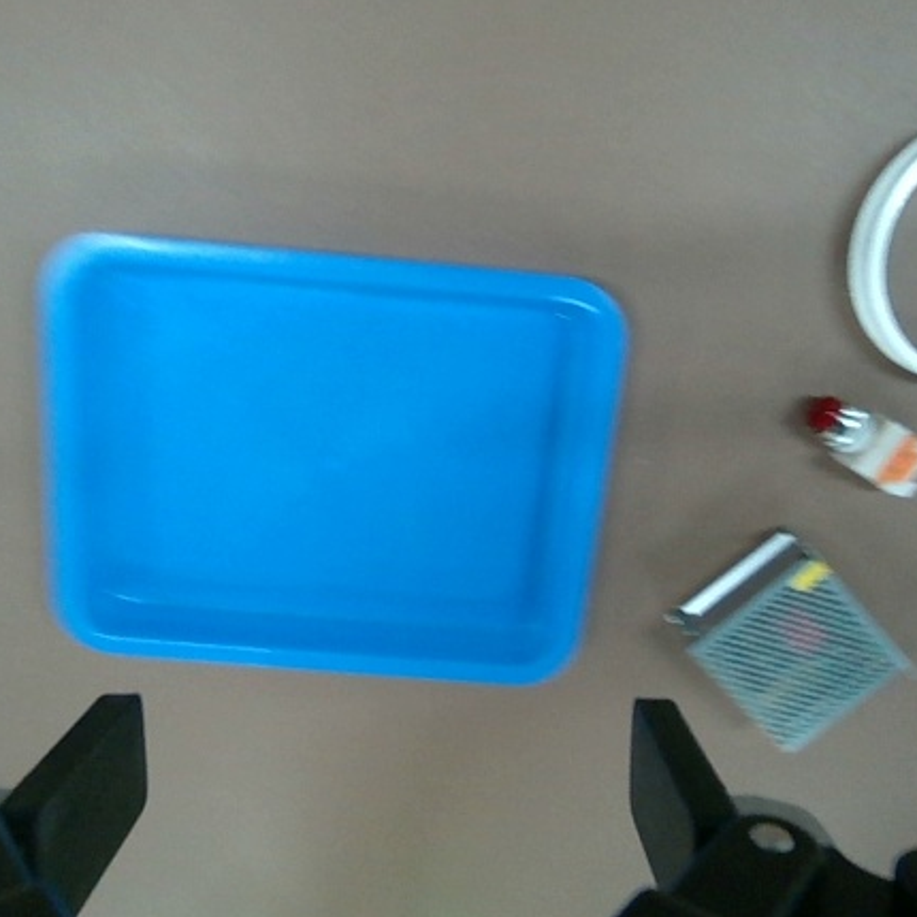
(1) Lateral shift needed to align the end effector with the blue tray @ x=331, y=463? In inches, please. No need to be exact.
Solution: 2 in left
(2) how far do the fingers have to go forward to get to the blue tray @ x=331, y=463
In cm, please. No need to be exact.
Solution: 36 cm
